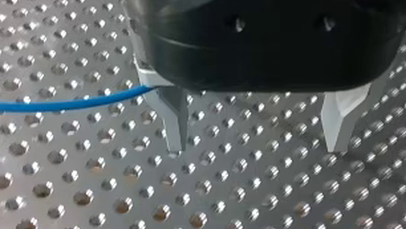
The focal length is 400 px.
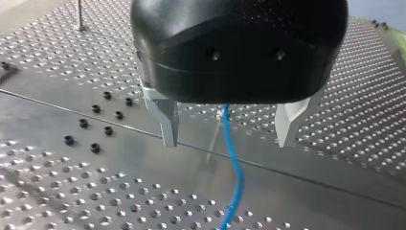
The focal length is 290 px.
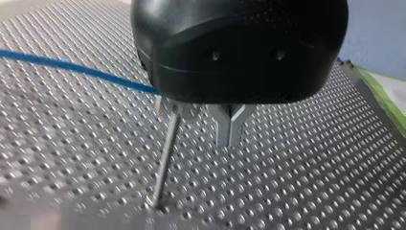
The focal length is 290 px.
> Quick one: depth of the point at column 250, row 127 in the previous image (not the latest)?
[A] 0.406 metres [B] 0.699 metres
[A]
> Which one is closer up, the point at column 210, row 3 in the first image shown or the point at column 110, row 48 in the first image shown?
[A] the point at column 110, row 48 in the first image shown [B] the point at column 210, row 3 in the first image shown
[B]
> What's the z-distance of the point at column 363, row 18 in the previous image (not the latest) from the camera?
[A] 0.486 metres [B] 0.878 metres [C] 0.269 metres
[B]
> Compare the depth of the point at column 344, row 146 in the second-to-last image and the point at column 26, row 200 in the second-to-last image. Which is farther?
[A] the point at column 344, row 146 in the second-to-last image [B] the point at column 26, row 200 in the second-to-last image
[A]
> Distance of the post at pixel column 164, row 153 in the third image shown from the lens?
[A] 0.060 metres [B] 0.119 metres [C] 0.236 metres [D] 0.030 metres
[C]
